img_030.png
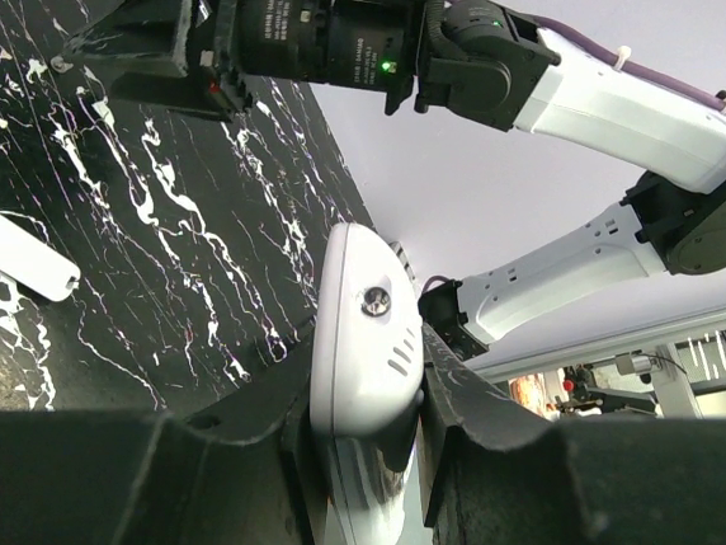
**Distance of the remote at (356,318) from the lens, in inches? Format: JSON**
{"estimate_in": 3.4}

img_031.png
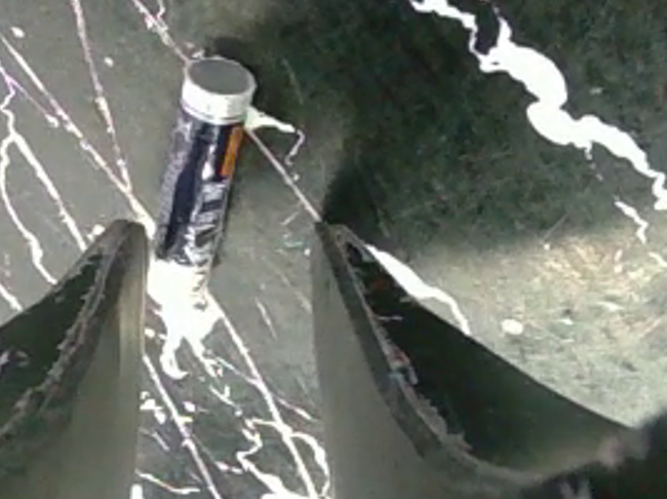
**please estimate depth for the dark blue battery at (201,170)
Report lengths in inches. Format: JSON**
{"estimate_in": 5.6}

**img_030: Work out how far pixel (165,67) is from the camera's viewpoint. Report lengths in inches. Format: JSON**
{"estimate_in": 11.3}

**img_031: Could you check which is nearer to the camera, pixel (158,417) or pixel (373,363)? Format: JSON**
{"estimate": "pixel (373,363)"}

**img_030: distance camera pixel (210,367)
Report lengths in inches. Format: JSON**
{"estimate_in": 14.8}

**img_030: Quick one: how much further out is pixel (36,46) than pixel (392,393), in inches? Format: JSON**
{"estimate_in": 9.5}

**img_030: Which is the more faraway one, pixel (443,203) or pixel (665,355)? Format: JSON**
{"estimate": "pixel (665,355)"}

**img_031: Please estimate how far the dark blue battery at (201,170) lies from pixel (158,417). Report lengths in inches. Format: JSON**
{"estimate_in": 2.7}

